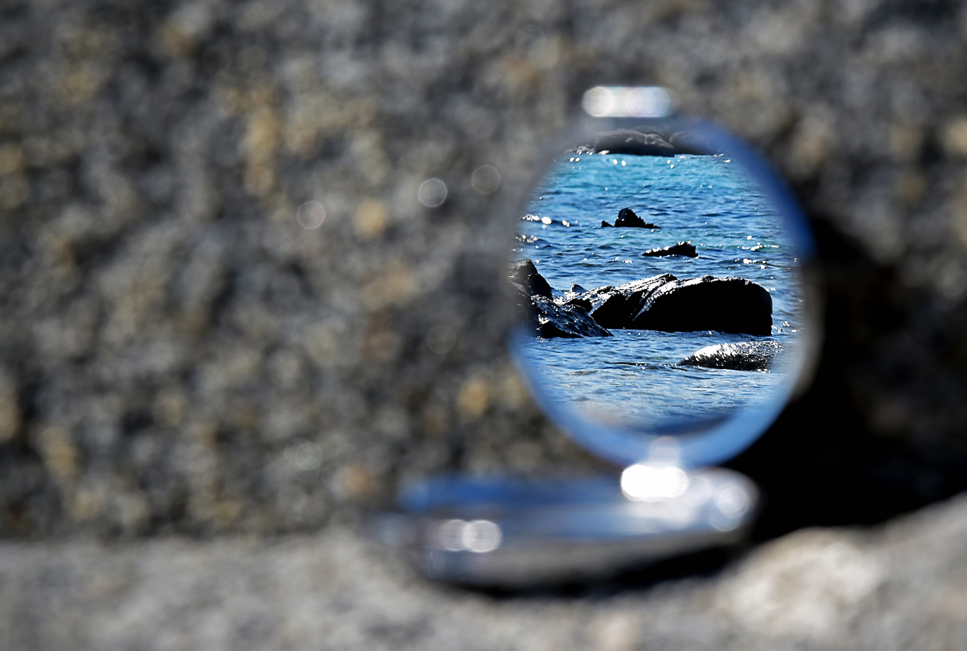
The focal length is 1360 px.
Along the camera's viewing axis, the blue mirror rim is 10.5 in out.
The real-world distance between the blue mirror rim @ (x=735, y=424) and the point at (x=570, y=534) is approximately 1.6 in.
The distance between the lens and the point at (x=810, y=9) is 10.1 in.
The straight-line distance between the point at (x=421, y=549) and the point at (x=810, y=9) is 4.9 in.
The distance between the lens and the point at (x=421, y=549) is 10.0 in.
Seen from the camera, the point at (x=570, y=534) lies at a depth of 10.0 in.
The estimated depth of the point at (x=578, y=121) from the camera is 10.3 in.
